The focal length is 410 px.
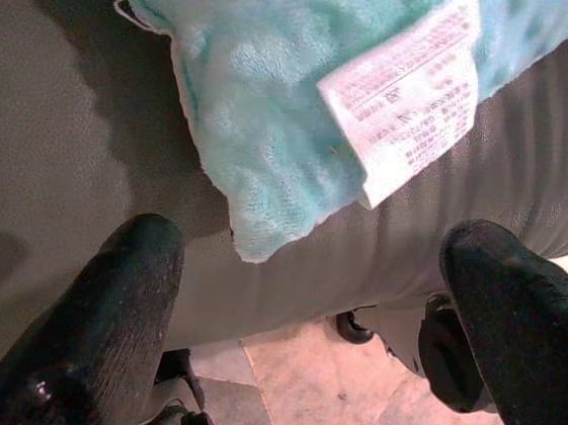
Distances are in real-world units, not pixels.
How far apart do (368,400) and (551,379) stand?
736mm

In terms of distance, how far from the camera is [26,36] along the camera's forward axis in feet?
0.483

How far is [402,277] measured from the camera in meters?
0.228

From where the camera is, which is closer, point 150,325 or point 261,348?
point 150,325

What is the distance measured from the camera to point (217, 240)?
17.5 centimetres

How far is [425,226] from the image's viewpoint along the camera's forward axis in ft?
0.700

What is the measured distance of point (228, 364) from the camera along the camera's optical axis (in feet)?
2.139

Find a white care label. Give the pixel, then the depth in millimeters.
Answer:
(410, 95), 123 millimeters

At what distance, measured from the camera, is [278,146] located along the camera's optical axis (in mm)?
128

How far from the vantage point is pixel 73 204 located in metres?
0.156

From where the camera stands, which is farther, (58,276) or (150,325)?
(58,276)

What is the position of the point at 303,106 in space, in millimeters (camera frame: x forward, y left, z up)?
(121, -6, 31)

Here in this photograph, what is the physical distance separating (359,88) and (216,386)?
0.632 metres

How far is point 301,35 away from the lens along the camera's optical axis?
10.9cm

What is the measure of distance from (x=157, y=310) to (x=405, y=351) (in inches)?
17.32

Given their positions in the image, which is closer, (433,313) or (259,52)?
(259,52)

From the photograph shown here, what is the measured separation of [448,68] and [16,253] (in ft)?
0.544

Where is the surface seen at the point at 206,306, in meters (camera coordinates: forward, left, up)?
(0.188, 0.036, -0.043)
